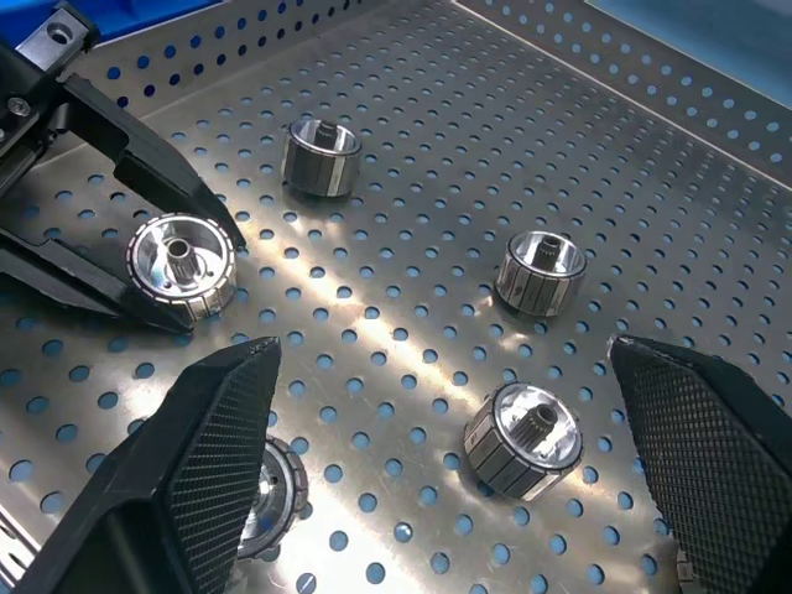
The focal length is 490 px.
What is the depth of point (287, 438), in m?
0.178
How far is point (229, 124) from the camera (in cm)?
26.5
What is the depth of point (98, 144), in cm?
19.0
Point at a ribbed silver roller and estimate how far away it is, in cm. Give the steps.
Location: (542, 266)
Edge pixels: (527, 313), (555, 234)
Apparent span = sqrt((555 - 527)**2 + (313 - 234)**2) = 84 px
Real span ~ 3.9 cm
Depth = focal length * real span / apparent span = 490 * 3.9 / 84 = 22.8 cm
